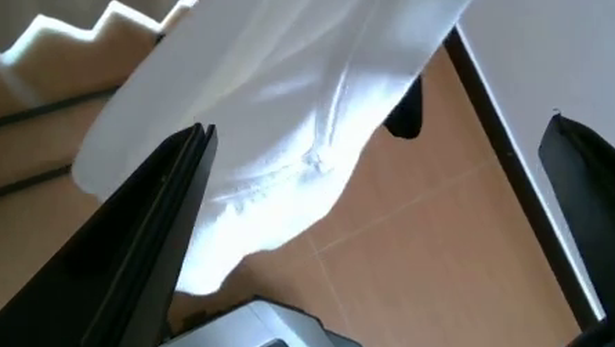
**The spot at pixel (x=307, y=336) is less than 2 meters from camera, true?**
yes

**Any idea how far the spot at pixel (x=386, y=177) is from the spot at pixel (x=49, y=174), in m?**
roughly 0.95 meters

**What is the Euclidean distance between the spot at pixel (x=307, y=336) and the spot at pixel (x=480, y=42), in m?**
roughly 1.22 meters

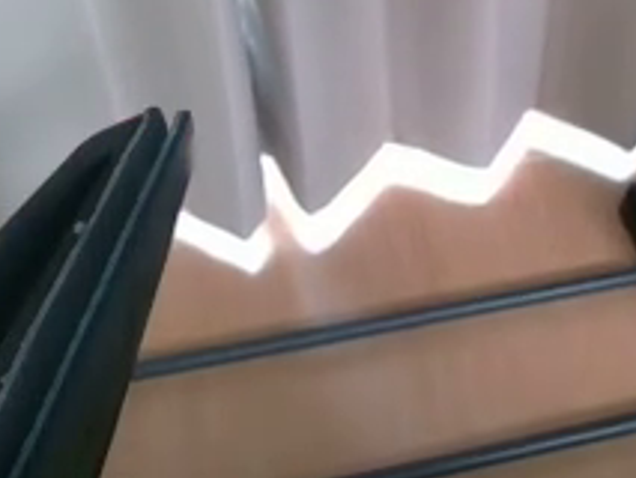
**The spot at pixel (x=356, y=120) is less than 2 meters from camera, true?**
yes

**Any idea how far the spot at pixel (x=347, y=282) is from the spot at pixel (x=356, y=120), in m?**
roughly 0.18 meters

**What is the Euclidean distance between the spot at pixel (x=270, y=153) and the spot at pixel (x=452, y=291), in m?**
roughly 0.25 meters

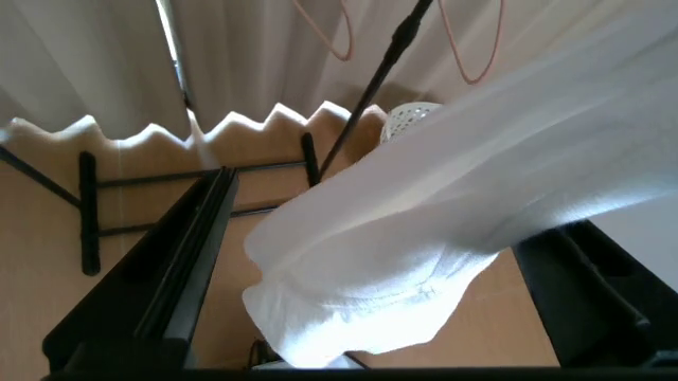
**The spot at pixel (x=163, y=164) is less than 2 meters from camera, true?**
yes

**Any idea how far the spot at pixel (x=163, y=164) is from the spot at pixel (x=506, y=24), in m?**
roughly 1.22 meters

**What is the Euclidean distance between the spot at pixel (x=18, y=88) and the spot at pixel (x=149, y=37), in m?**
roughly 0.41 meters

